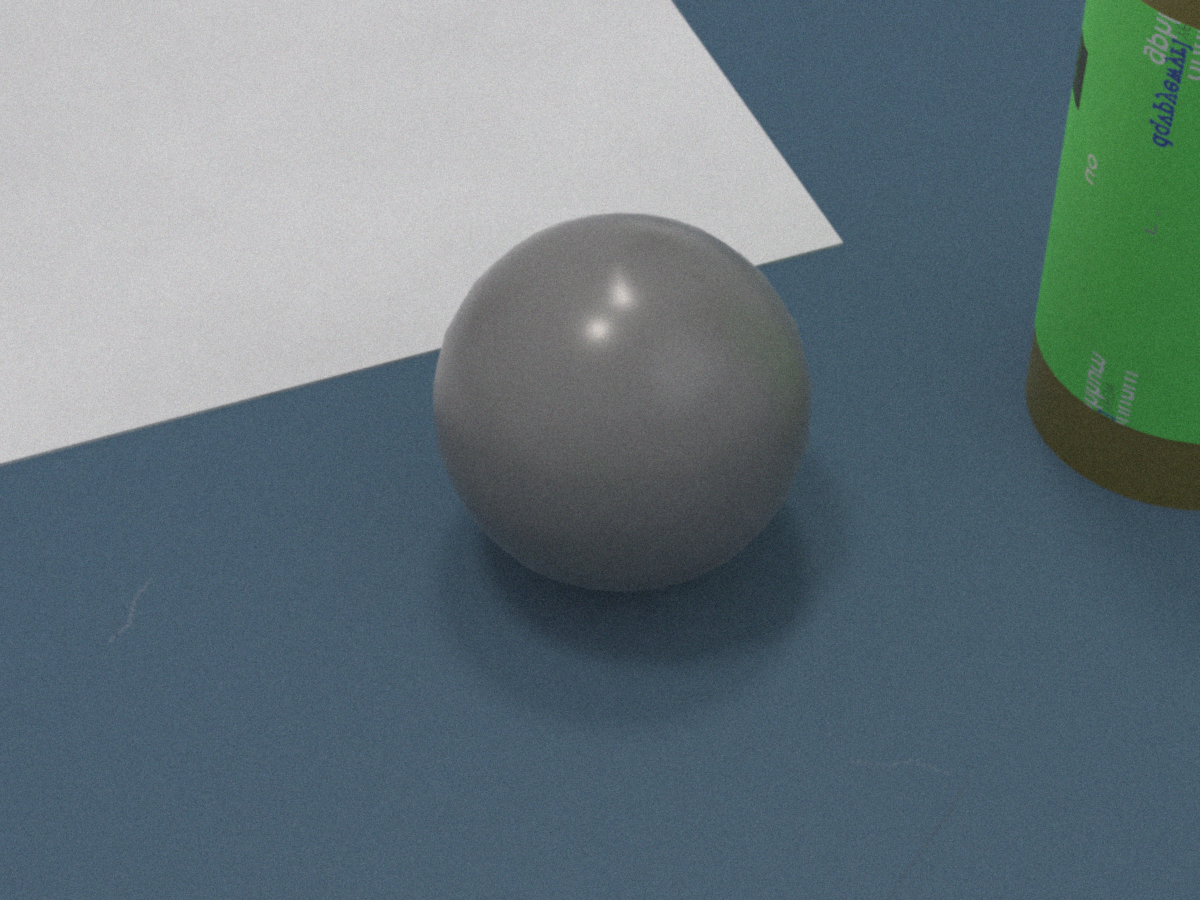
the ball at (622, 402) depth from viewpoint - 263 mm
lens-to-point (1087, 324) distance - 297 mm
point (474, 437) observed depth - 273 mm
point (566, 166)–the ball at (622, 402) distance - 126 mm
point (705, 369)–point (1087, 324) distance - 69 mm
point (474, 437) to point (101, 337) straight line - 106 mm
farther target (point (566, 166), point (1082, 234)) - Point (566, 166)
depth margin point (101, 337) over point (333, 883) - 81 mm
